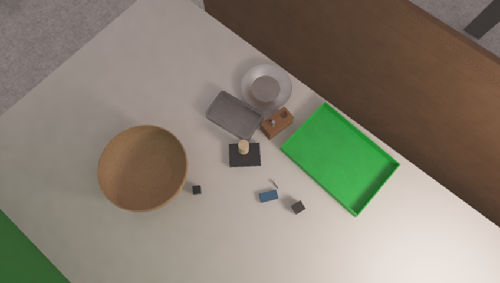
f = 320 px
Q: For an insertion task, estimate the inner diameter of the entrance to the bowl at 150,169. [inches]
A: 9.3
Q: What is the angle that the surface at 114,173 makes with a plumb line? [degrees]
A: 41
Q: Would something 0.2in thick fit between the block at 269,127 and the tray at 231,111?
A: Yes
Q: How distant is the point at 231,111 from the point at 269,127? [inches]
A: 5.7
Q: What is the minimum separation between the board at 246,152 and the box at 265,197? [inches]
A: 3.2
